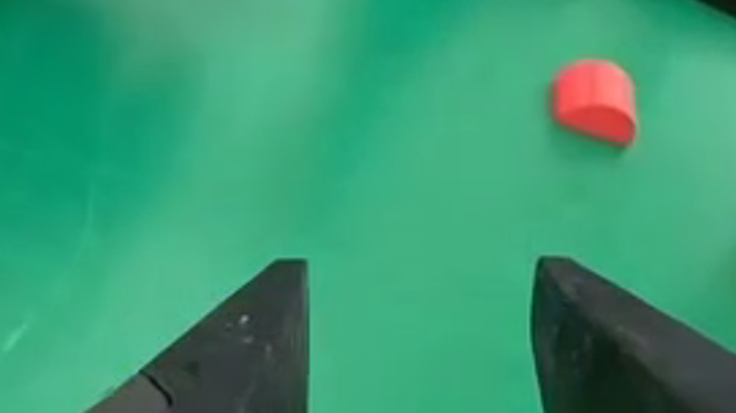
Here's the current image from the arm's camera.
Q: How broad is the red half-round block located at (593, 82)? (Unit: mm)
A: 35
